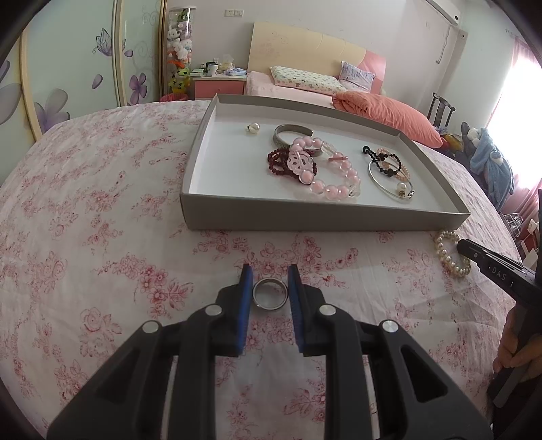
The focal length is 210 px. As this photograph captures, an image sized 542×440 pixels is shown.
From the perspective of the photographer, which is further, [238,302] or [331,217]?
[331,217]

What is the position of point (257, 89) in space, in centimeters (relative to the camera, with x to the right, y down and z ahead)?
(-9.4, -94.9, 128.1)

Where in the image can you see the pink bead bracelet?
[334, 176]

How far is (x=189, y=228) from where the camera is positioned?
14.1 centimetres

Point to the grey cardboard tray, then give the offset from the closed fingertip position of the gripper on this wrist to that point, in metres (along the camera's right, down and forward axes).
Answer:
[305, 222], offset (0.025, -0.034, 0.014)

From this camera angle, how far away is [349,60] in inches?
60.99

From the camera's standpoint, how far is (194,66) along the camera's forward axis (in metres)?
1.494

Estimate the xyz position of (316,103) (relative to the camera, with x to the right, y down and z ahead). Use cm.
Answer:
(32.2, -81.8, 126.1)

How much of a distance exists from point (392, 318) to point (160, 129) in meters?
0.317

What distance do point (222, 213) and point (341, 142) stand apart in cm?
21.6

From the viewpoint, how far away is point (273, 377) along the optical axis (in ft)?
0.294

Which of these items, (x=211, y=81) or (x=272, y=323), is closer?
(x=272, y=323)

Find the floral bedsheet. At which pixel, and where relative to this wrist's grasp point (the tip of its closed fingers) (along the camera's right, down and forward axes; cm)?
(102, 210), offset (-14.3, -4.4, 0.4)

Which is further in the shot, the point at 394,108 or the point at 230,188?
the point at 394,108

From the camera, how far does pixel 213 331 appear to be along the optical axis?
0.067 metres

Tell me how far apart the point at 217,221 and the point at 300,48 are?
2132 mm

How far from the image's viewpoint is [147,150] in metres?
0.193

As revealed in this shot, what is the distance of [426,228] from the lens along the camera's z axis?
17.8 centimetres

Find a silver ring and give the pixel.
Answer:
(270, 293)

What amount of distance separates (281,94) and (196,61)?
104.3 centimetres

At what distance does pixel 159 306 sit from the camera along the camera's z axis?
103mm
